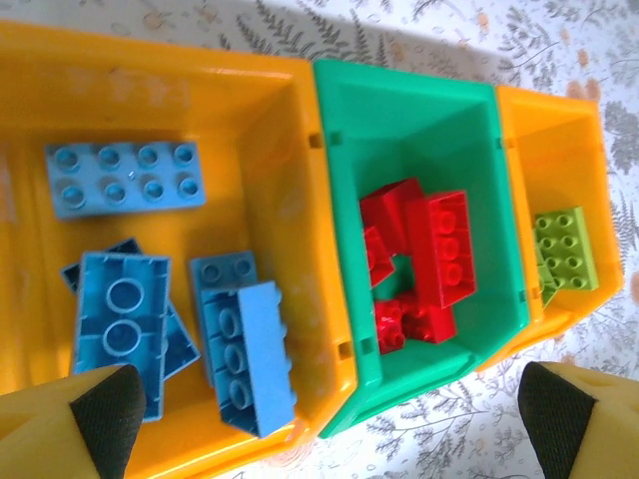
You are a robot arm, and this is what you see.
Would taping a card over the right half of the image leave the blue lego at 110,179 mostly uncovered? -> Yes
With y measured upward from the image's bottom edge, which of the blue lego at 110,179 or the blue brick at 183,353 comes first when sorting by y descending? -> The blue lego
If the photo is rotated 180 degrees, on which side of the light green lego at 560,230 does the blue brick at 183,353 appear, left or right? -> Right
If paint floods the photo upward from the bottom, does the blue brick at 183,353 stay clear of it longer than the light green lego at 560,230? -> No
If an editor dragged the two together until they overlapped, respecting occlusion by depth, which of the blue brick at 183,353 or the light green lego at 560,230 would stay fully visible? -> The blue brick
